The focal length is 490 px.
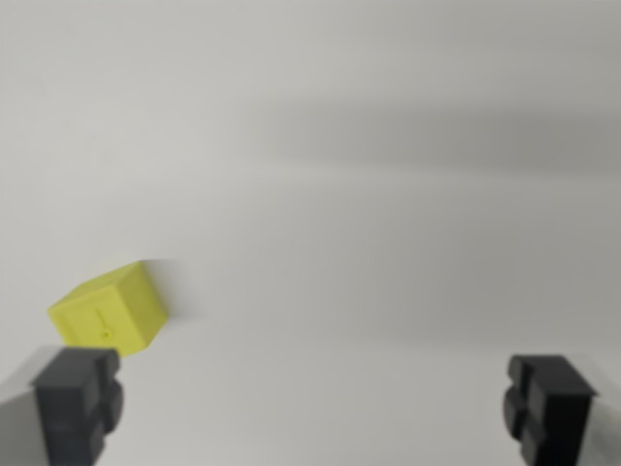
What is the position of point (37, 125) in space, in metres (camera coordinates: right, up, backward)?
(-0.206, 0.080, -0.363)

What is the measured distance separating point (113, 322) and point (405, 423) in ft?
0.858

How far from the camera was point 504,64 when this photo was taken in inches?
14.38

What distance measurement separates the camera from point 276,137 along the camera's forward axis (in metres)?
0.372

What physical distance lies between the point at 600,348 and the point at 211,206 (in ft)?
1.150

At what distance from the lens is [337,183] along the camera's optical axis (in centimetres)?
38.2

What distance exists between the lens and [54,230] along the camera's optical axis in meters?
0.383

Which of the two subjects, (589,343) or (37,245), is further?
(589,343)

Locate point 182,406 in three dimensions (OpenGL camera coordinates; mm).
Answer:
(-116, -148, -425)

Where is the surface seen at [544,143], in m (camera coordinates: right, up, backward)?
(0.175, 0.071, -0.381)

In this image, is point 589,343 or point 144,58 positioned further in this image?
point 589,343

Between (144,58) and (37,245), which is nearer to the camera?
(144,58)

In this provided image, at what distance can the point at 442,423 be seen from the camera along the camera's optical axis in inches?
17.30

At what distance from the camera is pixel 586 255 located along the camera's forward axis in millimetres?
405

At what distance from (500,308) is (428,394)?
0.098 meters

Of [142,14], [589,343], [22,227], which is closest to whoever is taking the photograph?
[142,14]

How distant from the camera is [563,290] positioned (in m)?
0.412

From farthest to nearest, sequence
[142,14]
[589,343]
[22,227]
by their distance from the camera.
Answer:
1. [589,343]
2. [22,227]
3. [142,14]

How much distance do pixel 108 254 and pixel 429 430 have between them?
0.313m

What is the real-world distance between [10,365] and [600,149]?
505 mm

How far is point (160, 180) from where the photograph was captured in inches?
14.83

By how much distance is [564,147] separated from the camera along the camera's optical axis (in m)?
0.382

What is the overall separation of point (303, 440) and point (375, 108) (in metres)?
0.291
